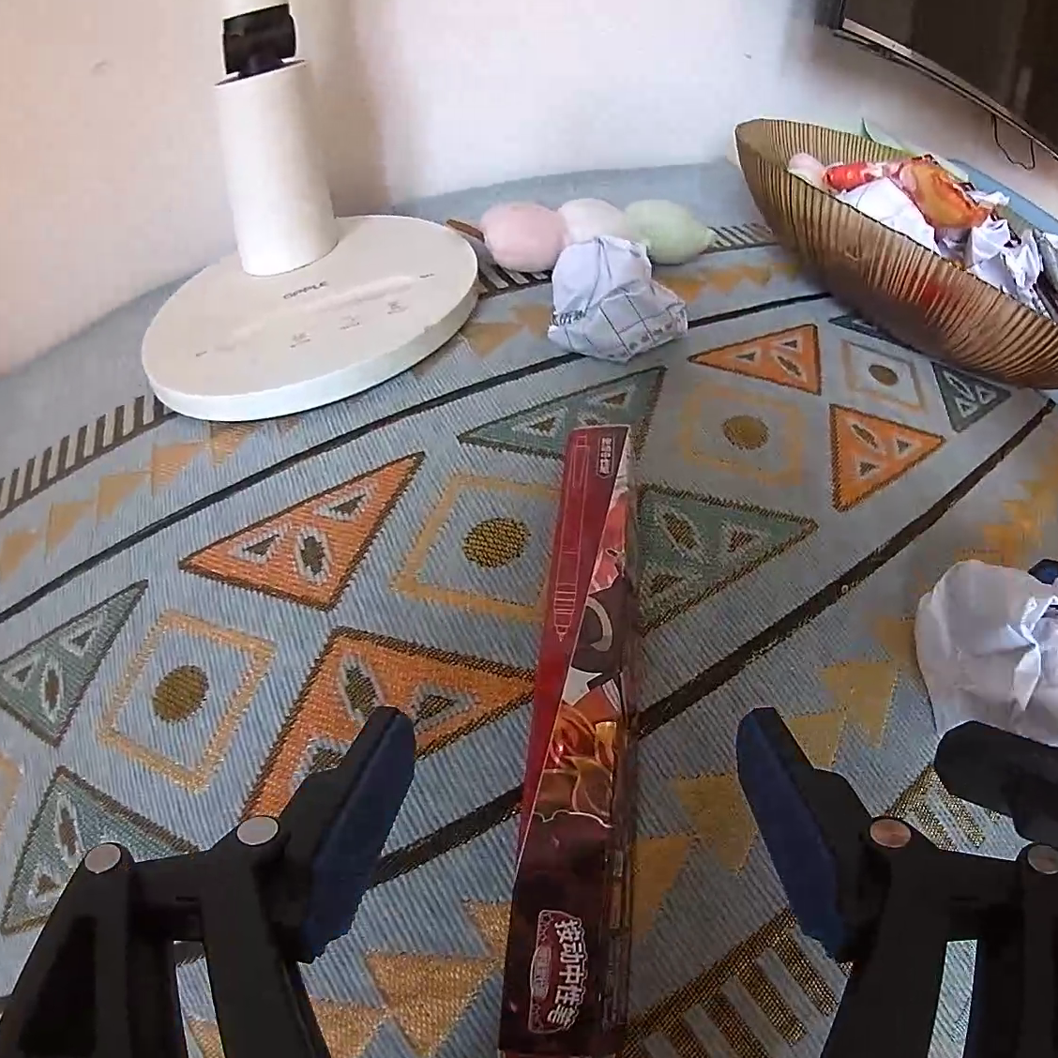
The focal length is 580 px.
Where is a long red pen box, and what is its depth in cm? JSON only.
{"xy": [570, 902], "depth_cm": 9.5}
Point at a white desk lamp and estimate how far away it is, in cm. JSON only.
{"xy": [325, 306], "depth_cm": 20.0}
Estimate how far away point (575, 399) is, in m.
0.20
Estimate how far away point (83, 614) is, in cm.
13.5
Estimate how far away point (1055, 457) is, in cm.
21.9
